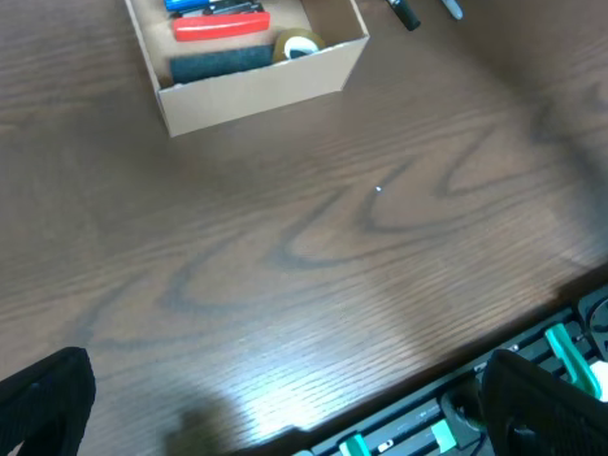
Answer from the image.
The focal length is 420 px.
Along the approach axis only, how far from the fingertips to the box near (x=212, y=100)?
Answer:
approximately 316 millimetres
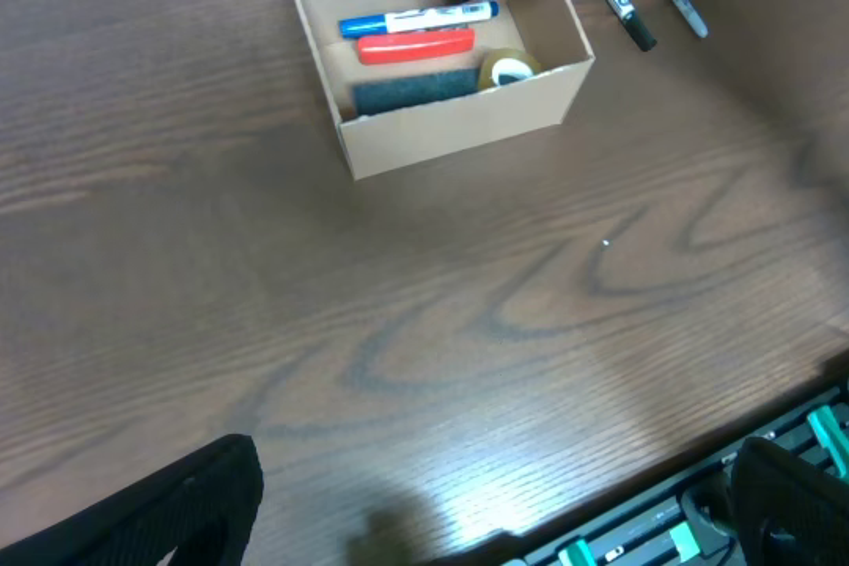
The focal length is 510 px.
Along the approach axis only, how far from the fingertips to the box near (x=404, y=135)?
Answer:
approximately 316 millimetres
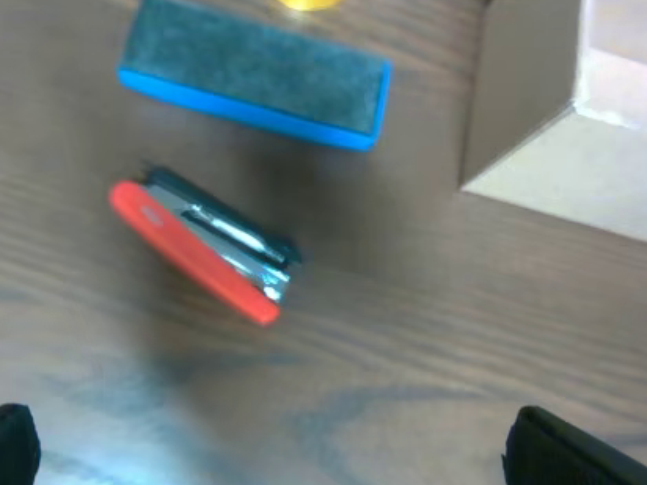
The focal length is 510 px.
Along the approach axis only, how far from the fingertips to the blue eraser near (x=244, y=71)?
Answer:
approximately 220 millimetres
